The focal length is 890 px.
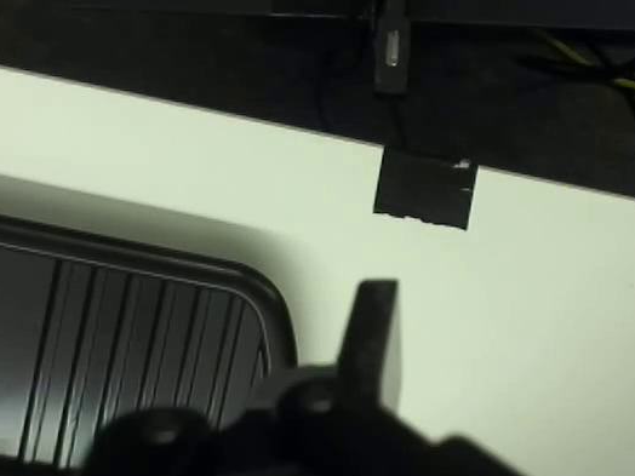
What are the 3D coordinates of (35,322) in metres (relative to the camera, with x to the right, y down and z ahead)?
(-0.140, 0.042, 0.485)

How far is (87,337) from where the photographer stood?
1.583ft

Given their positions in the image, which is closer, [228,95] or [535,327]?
[535,327]

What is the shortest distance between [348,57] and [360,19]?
0.728m

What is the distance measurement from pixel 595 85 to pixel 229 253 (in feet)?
2.806

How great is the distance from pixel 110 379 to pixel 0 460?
0.071m

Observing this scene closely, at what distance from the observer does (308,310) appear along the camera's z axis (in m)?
0.465

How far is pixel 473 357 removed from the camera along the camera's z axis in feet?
1.509

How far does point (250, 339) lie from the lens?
470mm

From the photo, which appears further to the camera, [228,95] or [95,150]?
[228,95]

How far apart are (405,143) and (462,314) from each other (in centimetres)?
77.4

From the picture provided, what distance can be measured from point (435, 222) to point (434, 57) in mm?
786

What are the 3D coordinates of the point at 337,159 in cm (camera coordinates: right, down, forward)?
(1.1, -4.0, 45.4)

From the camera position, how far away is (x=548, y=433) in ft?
1.515

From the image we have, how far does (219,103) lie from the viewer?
1.218 m

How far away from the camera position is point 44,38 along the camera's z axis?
122.6cm

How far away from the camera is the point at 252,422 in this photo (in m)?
0.123

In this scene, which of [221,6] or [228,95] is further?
[228,95]

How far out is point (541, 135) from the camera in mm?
1192

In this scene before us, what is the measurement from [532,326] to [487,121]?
0.779m

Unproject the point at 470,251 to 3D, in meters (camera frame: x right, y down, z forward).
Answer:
(0.079, 0.007, 0.453)
